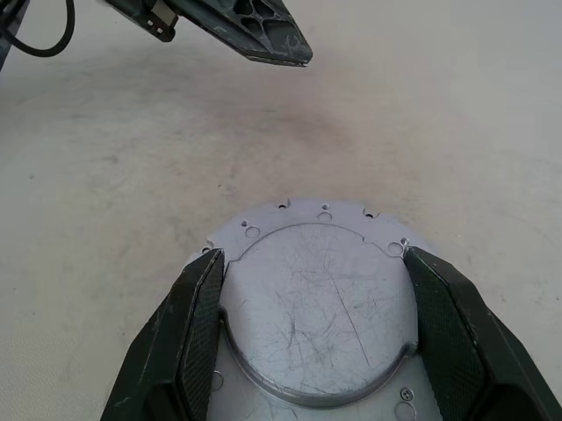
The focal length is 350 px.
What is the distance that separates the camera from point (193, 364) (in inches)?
2.76

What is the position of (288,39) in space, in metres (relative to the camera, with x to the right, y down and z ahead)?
(0.004, -0.063, 0.128)

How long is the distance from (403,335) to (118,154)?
6.34 inches

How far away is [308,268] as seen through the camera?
0.342 ft

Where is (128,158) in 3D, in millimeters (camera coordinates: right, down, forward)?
(-77, -27, 180)

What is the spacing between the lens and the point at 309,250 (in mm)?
109

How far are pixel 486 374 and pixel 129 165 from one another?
16.9 cm

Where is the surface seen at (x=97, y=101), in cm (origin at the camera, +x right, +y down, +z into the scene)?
(-11.3, -6.9, 21.8)

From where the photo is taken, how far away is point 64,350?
11.6cm

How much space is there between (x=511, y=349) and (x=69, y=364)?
0.409ft

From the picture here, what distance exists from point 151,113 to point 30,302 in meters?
0.121

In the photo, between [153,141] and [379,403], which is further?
[153,141]

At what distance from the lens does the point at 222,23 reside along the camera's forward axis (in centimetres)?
12.6

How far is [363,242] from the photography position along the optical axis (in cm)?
11.0

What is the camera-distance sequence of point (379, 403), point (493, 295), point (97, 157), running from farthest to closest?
point (97, 157) → point (493, 295) → point (379, 403)

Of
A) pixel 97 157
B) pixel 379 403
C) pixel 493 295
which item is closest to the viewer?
pixel 379 403

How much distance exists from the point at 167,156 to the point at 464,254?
0.143m

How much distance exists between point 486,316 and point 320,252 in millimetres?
48

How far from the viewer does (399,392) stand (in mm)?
83

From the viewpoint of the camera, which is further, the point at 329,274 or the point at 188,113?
the point at 188,113

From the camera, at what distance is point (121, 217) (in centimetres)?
15.5

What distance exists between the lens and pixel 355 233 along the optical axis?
113mm

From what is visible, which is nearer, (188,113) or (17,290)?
(17,290)
